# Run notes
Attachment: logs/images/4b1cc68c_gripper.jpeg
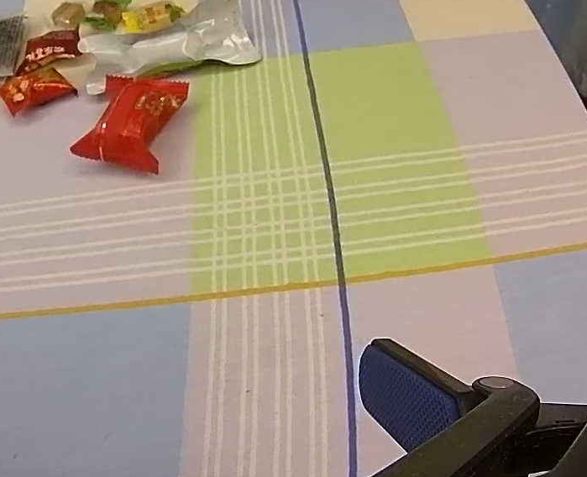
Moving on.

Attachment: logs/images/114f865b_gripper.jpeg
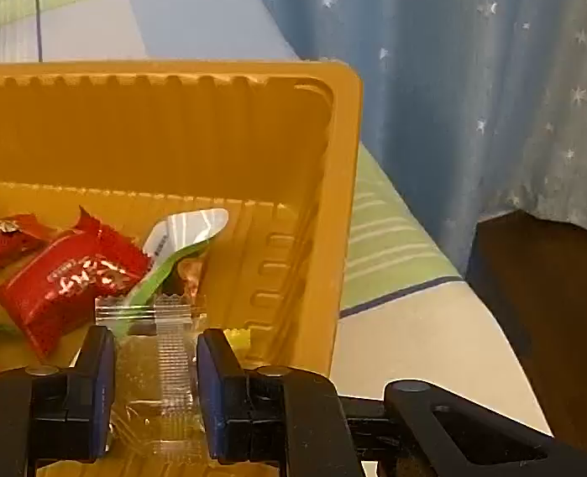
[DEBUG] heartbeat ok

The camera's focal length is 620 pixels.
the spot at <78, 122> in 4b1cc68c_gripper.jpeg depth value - 37.6 cm
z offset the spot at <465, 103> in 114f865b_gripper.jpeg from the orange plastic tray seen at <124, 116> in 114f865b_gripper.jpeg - 52.0 cm
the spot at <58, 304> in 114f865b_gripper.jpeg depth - 24.1 cm
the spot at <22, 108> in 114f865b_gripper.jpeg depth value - 29.5 cm
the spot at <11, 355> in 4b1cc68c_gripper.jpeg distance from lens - 28.1 cm
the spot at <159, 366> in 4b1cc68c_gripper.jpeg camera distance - 27.9 cm
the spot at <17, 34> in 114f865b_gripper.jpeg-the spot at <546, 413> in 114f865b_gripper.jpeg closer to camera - The spot at <17, 34> in 114f865b_gripper.jpeg
